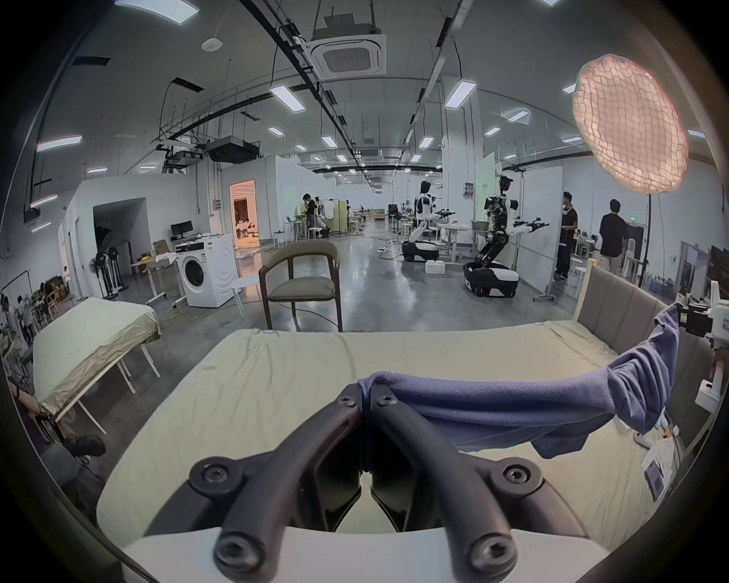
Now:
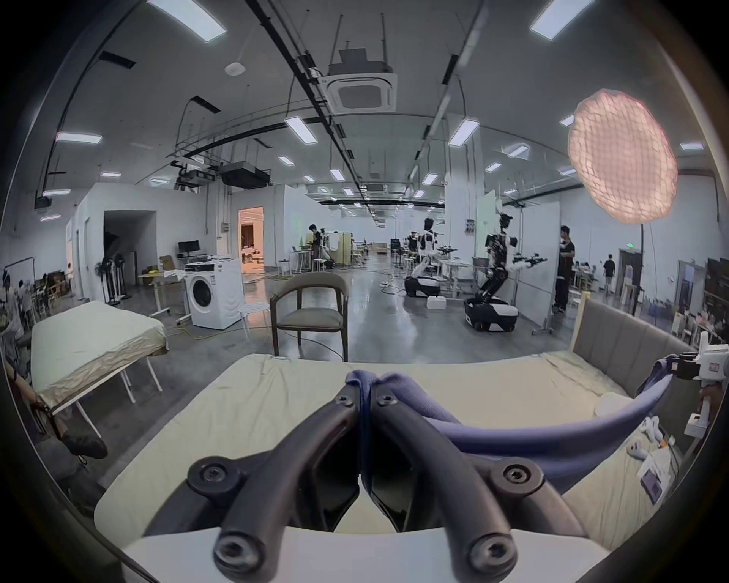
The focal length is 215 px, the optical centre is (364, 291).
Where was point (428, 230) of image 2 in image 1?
[425, 193]
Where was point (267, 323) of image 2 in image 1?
[259, 296]
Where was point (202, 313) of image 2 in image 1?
[196, 293]
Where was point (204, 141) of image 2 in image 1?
[188, 120]
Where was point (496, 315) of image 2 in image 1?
[496, 280]
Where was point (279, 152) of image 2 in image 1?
[268, 123]
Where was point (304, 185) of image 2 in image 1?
[296, 155]
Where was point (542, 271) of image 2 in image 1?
[543, 236]
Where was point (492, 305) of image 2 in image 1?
[492, 270]
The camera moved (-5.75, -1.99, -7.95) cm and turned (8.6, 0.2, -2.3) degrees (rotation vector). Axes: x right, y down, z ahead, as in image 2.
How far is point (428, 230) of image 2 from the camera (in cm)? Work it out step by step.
In image 1: (425, 193)
Lens distortion: too large to triangulate
Depth by eye ~ 400.0 cm
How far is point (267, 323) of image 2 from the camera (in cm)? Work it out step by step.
In image 1: (259, 296)
Lens distortion: too large to triangulate
Depth by eye ~ 265.2 cm
